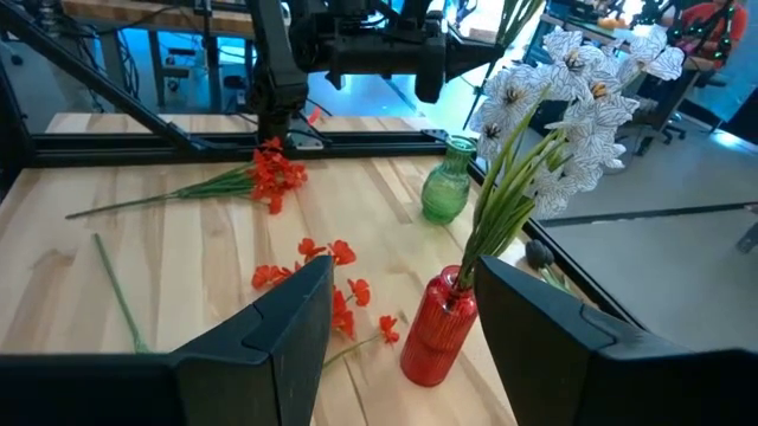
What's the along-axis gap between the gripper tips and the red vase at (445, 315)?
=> approx. 7.2 in
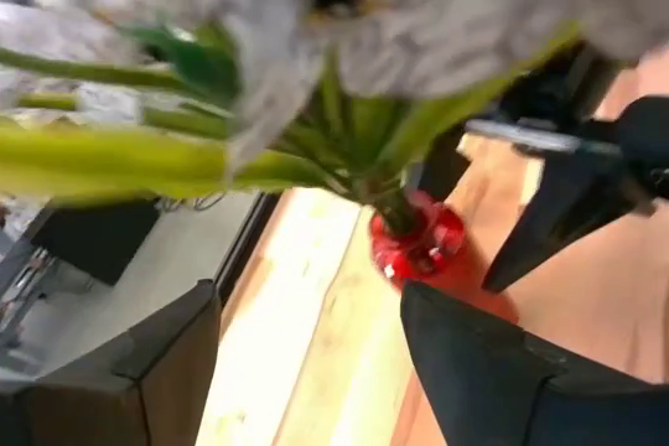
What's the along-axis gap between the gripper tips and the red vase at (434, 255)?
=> approx. 3.1 in
